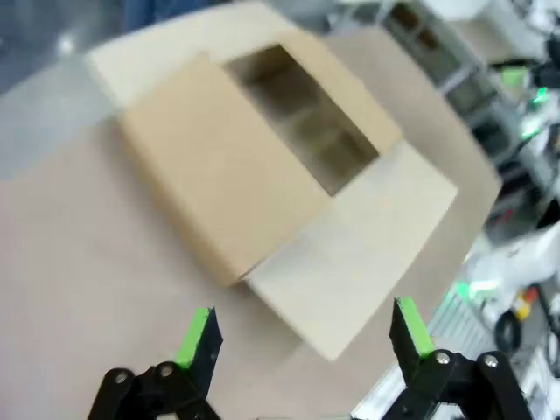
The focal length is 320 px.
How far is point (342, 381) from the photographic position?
16.92 inches

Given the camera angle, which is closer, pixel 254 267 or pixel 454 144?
pixel 254 267

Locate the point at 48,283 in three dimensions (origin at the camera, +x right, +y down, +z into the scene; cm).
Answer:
(-30.2, 9.0, 33.1)

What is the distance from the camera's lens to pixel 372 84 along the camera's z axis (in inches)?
26.77

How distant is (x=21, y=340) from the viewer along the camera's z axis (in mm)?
291

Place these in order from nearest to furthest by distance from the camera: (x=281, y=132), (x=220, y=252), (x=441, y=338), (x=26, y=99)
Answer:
(x=220, y=252) < (x=281, y=132) < (x=441, y=338) < (x=26, y=99)

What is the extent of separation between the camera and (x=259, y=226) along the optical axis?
0.327 meters

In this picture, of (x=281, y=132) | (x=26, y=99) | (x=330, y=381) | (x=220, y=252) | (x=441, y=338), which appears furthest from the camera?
(x=26, y=99)

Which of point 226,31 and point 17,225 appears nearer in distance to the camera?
point 17,225

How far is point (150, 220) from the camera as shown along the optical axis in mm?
408

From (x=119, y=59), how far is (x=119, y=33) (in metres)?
1.353

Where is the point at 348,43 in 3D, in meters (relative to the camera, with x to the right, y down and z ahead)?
(0.175, -0.435, 0.713)

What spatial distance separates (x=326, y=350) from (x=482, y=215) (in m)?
0.604

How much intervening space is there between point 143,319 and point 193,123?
250 mm

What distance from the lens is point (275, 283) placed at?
0.338m

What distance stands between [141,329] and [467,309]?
0.806m

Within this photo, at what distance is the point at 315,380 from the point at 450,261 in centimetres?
37.3

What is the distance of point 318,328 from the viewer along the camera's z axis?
1.062 feet

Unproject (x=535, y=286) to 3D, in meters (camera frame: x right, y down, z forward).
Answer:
(0.826, 0.232, 0.771)

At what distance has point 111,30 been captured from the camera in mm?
1314

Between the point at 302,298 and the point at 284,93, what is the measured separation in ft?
1.284

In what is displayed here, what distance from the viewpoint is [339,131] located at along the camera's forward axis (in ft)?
1.898

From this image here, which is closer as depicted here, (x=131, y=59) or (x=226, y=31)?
(x=131, y=59)
